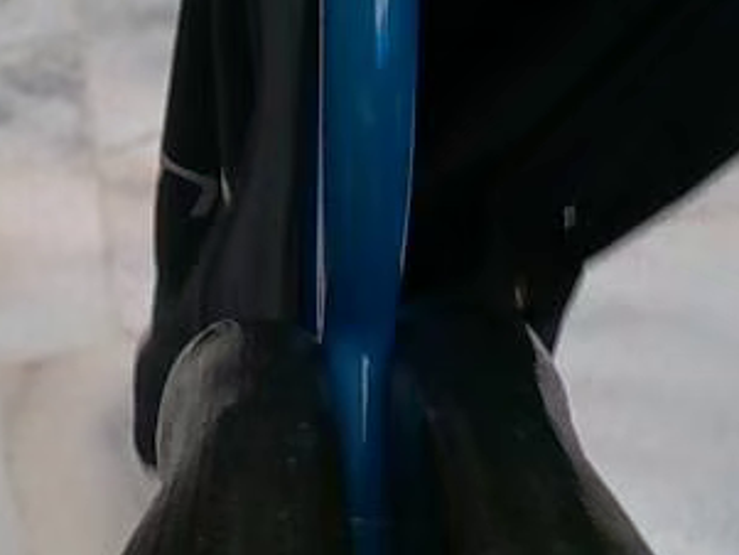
distance from camera to the spot at 128,318 ... 88 centimetres.
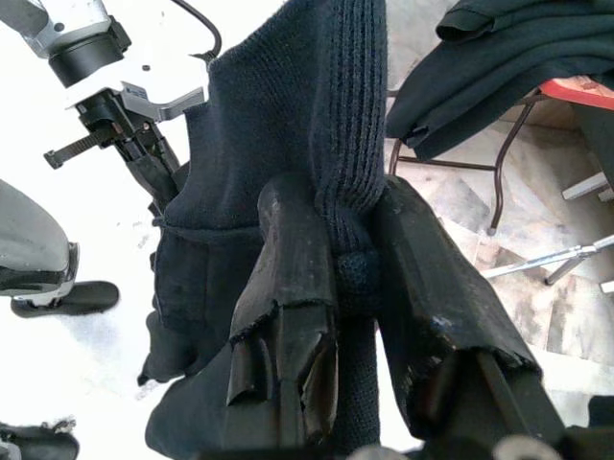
distance from camera to the spot at 342,228 ... 7 centimetres.
